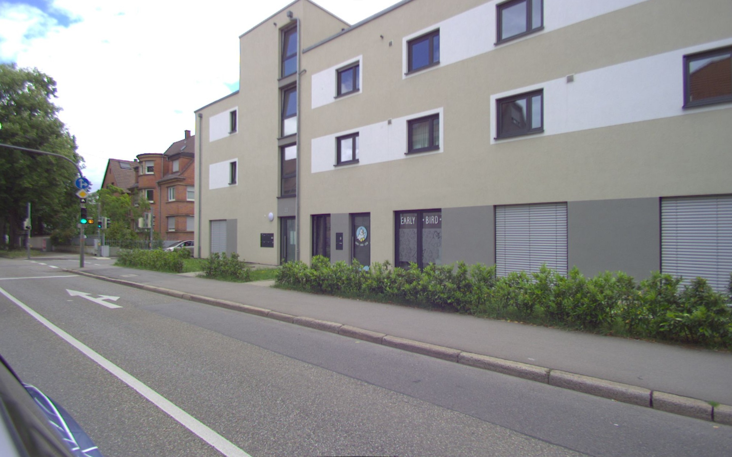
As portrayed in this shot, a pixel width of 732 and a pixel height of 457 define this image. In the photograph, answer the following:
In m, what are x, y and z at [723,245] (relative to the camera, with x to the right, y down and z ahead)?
(7.92, 0.38, 8.30)

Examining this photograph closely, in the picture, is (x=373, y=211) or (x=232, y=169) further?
(x=232, y=169)

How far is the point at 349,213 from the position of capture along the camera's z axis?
50.8 feet

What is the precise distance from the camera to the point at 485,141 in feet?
38.6

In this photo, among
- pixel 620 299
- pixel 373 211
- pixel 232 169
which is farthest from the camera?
pixel 232 169

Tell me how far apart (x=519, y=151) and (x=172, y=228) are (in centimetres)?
3443

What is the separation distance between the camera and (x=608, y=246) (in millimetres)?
9578

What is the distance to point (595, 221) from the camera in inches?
385

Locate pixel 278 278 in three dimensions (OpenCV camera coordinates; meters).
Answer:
(-2.85, 1.74, 13.31)

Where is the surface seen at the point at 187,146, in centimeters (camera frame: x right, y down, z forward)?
(-1964, -894, 4316)

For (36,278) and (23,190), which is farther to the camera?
(23,190)

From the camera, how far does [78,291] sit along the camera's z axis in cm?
1163

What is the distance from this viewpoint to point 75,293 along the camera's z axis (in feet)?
36.2

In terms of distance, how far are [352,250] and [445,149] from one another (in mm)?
5479

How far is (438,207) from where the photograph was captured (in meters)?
12.8

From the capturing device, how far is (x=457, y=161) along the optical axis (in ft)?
40.6

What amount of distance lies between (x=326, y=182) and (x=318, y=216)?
158 centimetres

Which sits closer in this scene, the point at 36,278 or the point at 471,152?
the point at 471,152

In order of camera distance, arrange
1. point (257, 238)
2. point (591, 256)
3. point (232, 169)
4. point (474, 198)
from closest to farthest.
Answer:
point (591, 256), point (474, 198), point (257, 238), point (232, 169)

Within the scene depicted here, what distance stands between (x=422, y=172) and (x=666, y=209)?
675 cm

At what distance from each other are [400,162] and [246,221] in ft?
34.1

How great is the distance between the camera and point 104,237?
3136 centimetres

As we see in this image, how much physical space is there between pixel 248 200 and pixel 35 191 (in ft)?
99.9
